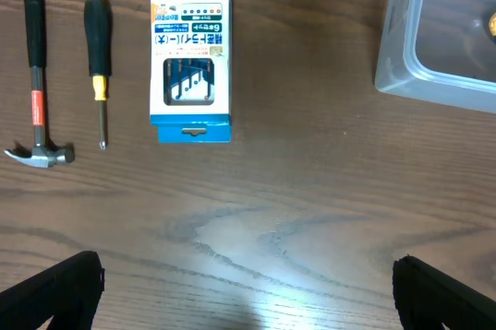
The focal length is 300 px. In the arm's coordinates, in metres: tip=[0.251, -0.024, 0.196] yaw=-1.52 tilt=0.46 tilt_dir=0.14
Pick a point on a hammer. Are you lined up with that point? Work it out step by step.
Hammer: pixel (37, 90)
Where the gripper would land: (256, 198)
Error right in the image ≈ -0.227 m
Error up in the image ≈ 0.108 m
Image right, in the arm's axes = (cos(yaw), sin(yaw)) = (cos(-1.52), sin(-1.52)) = (0.051, -0.999)
Image up, in the arm's axes = (-sin(yaw), cos(yaw)) = (0.999, 0.051)
Move = error right * image right + error up * image up = -0.227 * (0.051, -0.999) + 0.108 * (0.999, 0.051) = (0.096, 0.232) m
Goal = tip + move = (0.251, -0.024) + (0.096, 0.232) = (0.347, 0.208) m
Distance to move = sqrt(0.096^2 + 0.232^2) = 0.251 m
Lined up (within 0.02 m)? 0.251 >= 0.02, so no
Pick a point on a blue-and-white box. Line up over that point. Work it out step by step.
Blue-and-white box: pixel (189, 72)
Where the gripper would land: (256, 198)
Error right in the image ≈ -0.067 m
Error up in the image ≈ 0.124 m
Image right, in the arm's axes = (cos(yaw), sin(yaw)) = (cos(-1.52), sin(-1.52)) = (0.051, -0.999)
Image up, in the arm's axes = (-sin(yaw), cos(yaw)) = (0.999, 0.051)
Move = error right * image right + error up * image up = -0.067 * (0.051, -0.999) + 0.124 * (0.999, 0.051) = (0.120, 0.073) m
Goal = tip + move = (0.251, -0.024) + (0.120, 0.073) = (0.371, 0.049) m
Distance to move = sqrt(0.120^2 + 0.073^2) = 0.140 m
Lined up to begin with (within 0.02 m)? 0.140 >= 0.02, so no
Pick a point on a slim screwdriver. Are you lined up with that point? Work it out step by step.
Slim screwdriver: pixel (97, 63)
Where the gripper would land: (256, 198)
Error right in the image ≈ -0.160 m
Error up in the image ≈ 0.134 m
Image right, in the arm's axes = (cos(yaw), sin(yaw)) = (cos(-1.52), sin(-1.52)) = (0.051, -0.999)
Image up, in the arm's axes = (-sin(yaw), cos(yaw)) = (0.999, 0.051)
Move = error right * image right + error up * image up = -0.160 * (0.051, -0.999) + 0.134 * (0.999, 0.051) = (0.126, 0.167) m
Goal = tip + move = (0.251, -0.024) + (0.126, 0.167) = (0.377, 0.143) m
Distance to move = sqrt(0.126^2 + 0.167^2) = 0.209 m
Lined up (within 0.02 m)? 0.209 >= 0.02, so no
